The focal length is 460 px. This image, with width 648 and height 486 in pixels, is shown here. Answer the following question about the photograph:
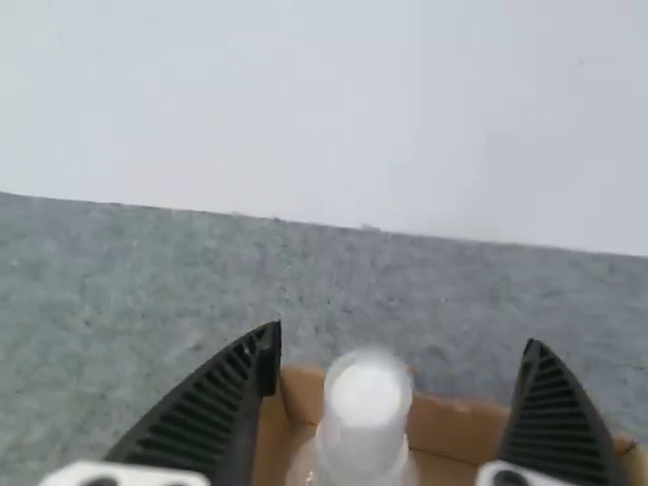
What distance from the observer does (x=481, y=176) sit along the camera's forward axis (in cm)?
44.4

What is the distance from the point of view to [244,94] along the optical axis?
1.348 ft

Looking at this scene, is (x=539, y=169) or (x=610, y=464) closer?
(x=610, y=464)

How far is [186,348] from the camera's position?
364 mm

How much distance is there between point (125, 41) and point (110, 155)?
0.14 metres

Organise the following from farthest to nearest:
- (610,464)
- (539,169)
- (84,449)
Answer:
(539,169)
(84,449)
(610,464)

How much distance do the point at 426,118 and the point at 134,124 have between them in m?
0.28

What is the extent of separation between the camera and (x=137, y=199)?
509mm

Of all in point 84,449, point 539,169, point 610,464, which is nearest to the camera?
point 610,464

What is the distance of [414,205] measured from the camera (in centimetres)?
47.5

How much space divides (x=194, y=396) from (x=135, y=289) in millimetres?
348

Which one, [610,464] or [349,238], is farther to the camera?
[349,238]

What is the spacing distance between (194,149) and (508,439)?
437 millimetres

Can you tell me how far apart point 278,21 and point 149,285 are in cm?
24.9

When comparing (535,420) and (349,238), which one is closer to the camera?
(535,420)

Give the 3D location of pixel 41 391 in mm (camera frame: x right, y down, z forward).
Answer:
(-216, 109, 338)

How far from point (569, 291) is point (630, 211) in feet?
0.34

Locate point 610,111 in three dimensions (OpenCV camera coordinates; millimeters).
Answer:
(225, -107, 371)

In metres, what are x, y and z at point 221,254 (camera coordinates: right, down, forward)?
(-0.107, 0.011, 0.437)

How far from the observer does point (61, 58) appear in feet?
1.31

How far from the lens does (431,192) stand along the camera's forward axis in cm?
46.3

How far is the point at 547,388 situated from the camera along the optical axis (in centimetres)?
9.3

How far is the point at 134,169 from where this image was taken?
0.49 meters
